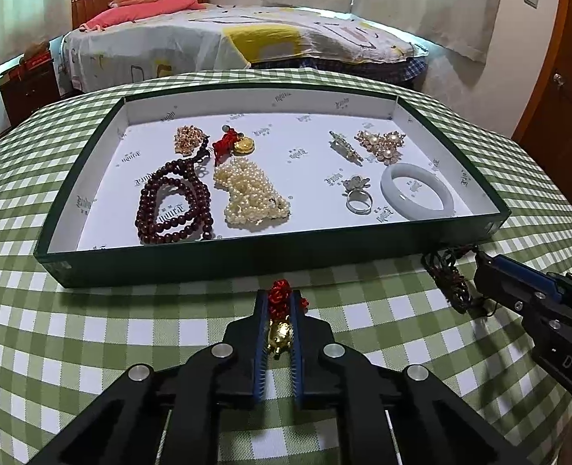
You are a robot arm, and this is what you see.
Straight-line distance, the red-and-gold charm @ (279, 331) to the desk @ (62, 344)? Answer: about 12.2 centimetres
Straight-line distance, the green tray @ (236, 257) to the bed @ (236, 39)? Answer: about 47.9 centimetres
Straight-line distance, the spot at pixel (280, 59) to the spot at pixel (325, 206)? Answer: about 49.4 centimetres
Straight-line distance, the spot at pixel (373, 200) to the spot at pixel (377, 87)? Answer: about 40.7 centimetres
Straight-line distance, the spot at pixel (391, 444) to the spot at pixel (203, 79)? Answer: about 46.1 centimetres
